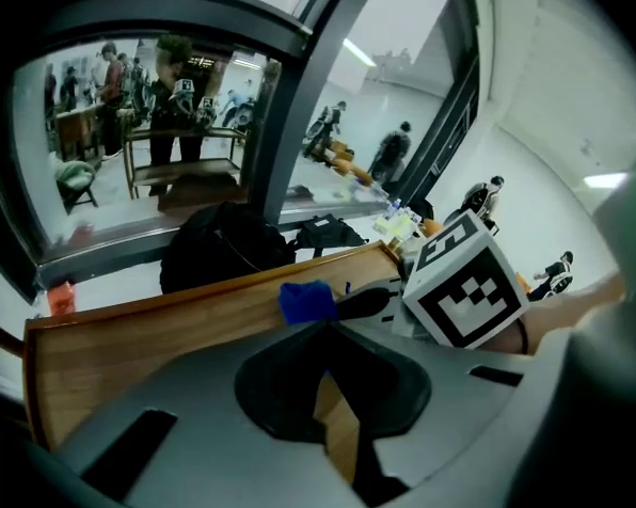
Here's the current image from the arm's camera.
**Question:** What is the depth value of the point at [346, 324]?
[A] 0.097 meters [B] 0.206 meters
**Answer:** A

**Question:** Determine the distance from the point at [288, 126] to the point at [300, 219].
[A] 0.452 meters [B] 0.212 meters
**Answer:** A

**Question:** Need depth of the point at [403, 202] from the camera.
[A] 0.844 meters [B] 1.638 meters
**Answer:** B

